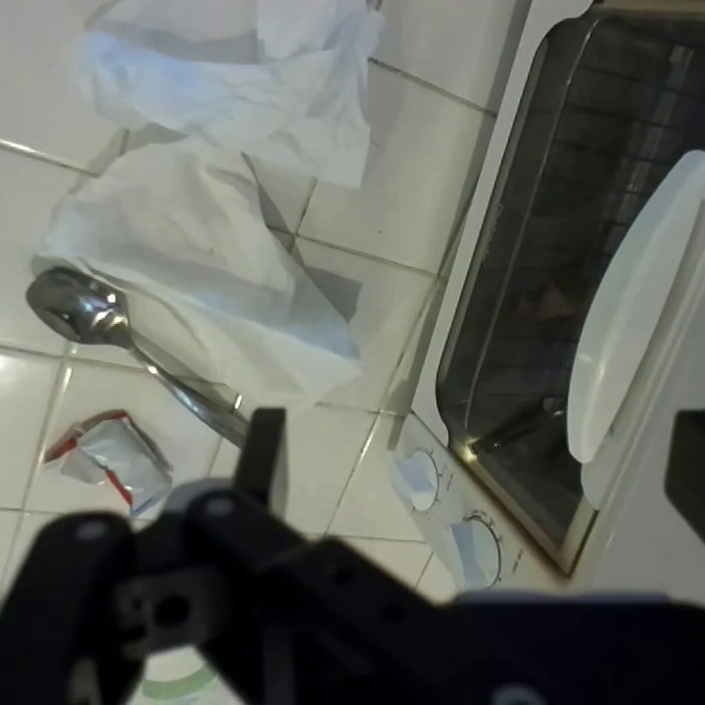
Would a gripper nudging the curved white plastic handle straight to the image's vertical midline push it right or left?

Left.

Which way should the curved white plastic handle slide to get farther from the centre of the photo, right or left?

Right.

